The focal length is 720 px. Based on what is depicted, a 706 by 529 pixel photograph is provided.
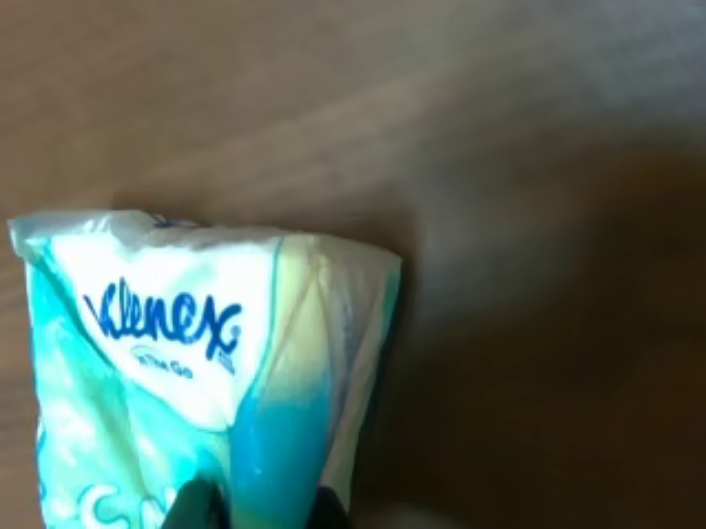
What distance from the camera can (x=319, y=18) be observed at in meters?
0.100

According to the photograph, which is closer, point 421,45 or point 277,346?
point 277,346

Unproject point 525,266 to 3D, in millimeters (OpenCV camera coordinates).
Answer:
(22, 0, 95)

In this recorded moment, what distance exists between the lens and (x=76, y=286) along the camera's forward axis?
0.094m

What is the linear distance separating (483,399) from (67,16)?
8.8cm

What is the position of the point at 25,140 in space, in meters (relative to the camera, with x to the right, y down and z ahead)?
(-0.056, -0.021, 0.117)

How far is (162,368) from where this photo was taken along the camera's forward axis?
0.086 metres

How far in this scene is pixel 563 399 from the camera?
0.095 metres

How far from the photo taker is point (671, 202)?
9.0 cm

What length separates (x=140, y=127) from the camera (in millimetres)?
110

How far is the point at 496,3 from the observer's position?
94 millimetres

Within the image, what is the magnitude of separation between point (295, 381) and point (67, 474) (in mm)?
44

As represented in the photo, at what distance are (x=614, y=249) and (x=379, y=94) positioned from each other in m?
0.036

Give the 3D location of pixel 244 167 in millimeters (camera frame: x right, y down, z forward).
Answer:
(-16, -14, 106)

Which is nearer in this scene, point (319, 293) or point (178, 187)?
point (319, 293)

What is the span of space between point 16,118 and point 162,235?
0.046 meters

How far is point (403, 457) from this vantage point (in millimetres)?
102

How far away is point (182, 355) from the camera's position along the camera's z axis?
8.3 cm

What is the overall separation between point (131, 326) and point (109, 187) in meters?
0.034

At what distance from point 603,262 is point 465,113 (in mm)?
26

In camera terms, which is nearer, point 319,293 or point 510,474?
point 319,293
